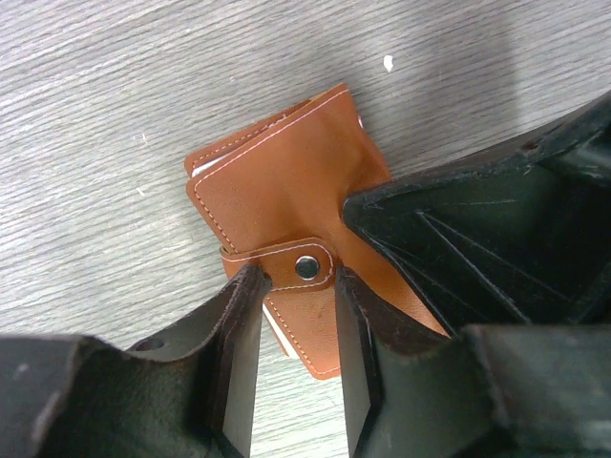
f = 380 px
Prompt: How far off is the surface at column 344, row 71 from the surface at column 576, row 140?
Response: 99 millimeters

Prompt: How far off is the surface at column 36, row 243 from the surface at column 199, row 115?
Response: 93 millimeters

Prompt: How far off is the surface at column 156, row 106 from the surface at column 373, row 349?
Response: 128 millimeters

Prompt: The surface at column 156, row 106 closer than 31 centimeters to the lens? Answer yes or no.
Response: yes

